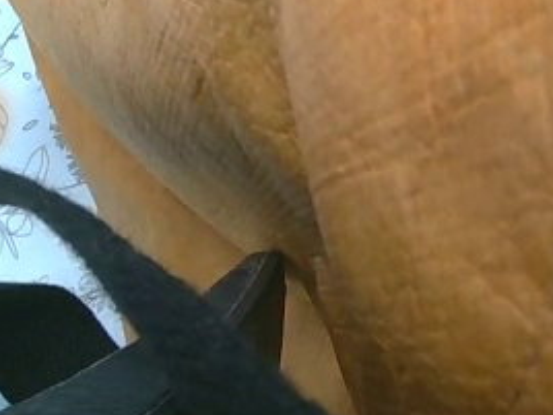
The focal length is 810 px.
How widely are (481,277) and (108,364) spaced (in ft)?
0.148

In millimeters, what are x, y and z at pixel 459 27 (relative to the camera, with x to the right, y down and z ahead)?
(18, -17, 77)

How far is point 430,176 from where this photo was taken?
82mm

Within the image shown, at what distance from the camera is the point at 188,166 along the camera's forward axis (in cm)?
14.8

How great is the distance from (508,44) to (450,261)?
23 mm

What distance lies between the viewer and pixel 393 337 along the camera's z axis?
0.292ft

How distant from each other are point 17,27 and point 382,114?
0.842 ft

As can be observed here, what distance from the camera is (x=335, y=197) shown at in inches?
3.69

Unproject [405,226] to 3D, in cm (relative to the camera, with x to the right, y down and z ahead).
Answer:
(1.4, 0.2, 8.5)

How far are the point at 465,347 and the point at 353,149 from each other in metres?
0.025

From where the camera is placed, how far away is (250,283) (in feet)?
0.420

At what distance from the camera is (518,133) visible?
2.87 inches

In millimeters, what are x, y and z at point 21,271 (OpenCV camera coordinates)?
(-88, 22, 297)

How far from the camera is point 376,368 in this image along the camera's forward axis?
0.093m

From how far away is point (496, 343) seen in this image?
0.079m

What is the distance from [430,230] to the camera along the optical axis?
0.271 feet
